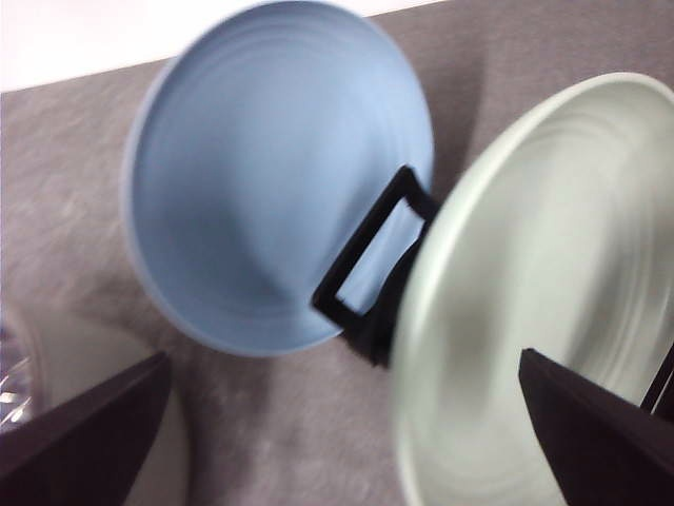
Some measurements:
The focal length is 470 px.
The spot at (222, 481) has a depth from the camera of 33.1 cm.
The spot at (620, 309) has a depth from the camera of 24.6 cm.
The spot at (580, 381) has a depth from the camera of 9.3 cm.
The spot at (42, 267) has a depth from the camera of 49.7 cm.
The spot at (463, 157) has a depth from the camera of 36.9 cm.
